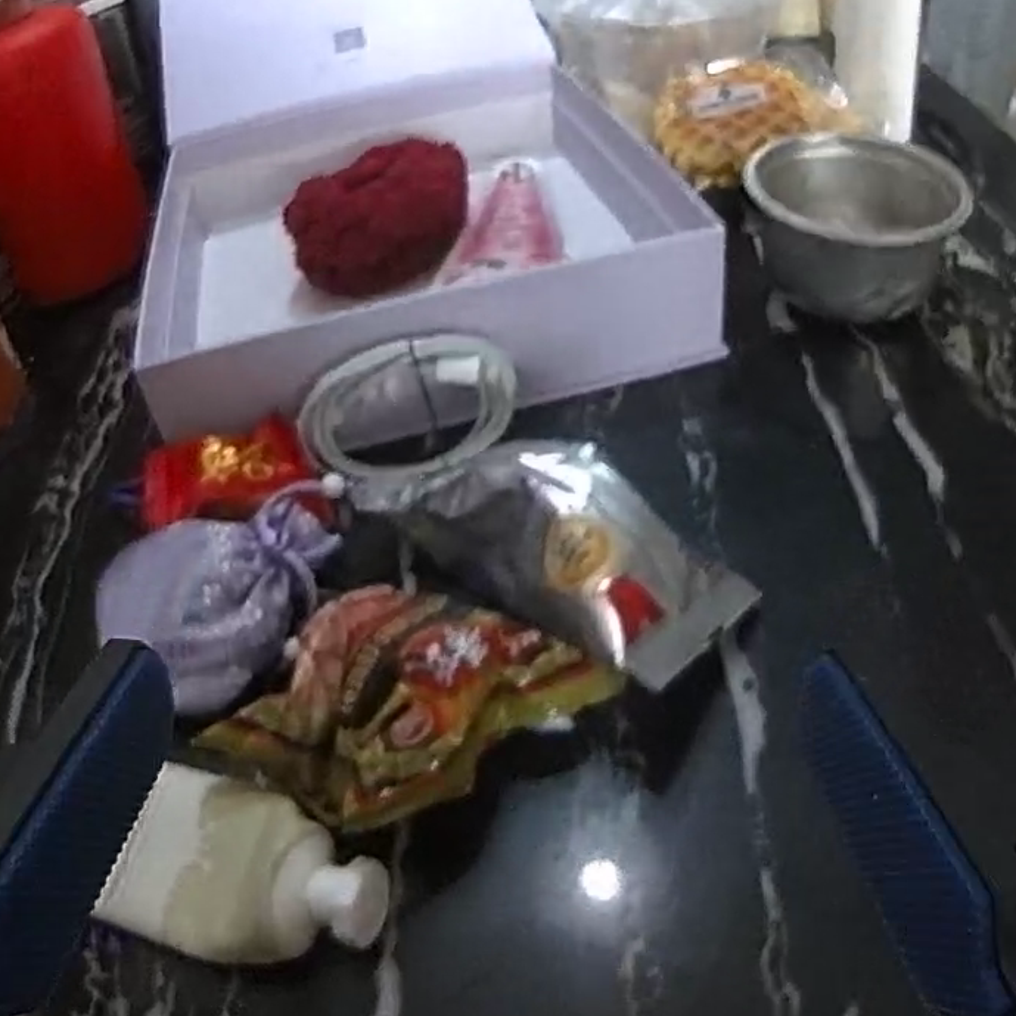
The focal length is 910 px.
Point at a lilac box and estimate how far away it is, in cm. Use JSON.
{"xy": [345, 5], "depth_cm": 51.0}
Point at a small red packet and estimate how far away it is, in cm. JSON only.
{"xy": [214, 478], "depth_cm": 29.1}
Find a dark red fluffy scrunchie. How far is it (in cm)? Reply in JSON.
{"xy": [370, 224], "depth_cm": 39.2}
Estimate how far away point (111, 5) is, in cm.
49.7
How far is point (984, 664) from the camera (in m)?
0.23
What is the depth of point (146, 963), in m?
0.19
